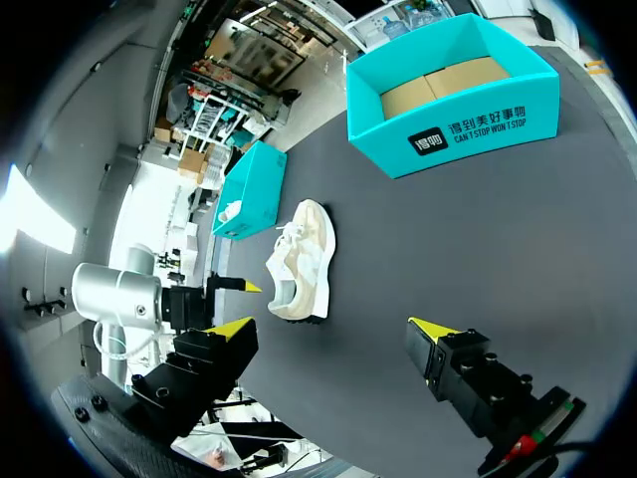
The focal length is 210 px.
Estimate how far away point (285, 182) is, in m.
0.715
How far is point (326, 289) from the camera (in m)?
0.441
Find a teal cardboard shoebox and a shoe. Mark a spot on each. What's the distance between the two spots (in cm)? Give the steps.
Teal cardboard shoebox: at (441, 104), depth: about 20.2 cm
Shoe: at (297, 264), depth: about 41.6 cm
Difference across the image: about 31.1 cm
Depth difference = 41.6 - 20.2 = 21.4 cm
Distance = sqrt(difference across the image^2 + depth difference^2) = sqrt(31.1^2 + 21.4^2) = 37.8 cm
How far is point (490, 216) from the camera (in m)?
0.254
